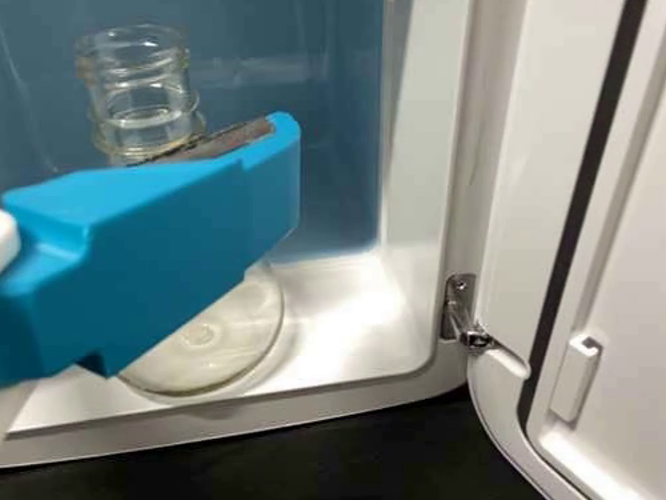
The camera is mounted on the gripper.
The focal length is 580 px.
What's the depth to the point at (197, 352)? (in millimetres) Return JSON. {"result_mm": 264}
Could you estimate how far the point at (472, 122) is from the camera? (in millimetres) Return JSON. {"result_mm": 187}
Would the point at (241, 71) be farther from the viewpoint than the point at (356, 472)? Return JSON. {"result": true}
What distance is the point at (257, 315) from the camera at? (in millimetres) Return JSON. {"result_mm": 282}
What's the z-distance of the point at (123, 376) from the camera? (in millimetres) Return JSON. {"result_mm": 252}
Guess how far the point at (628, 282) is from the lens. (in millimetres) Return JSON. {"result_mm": 170}
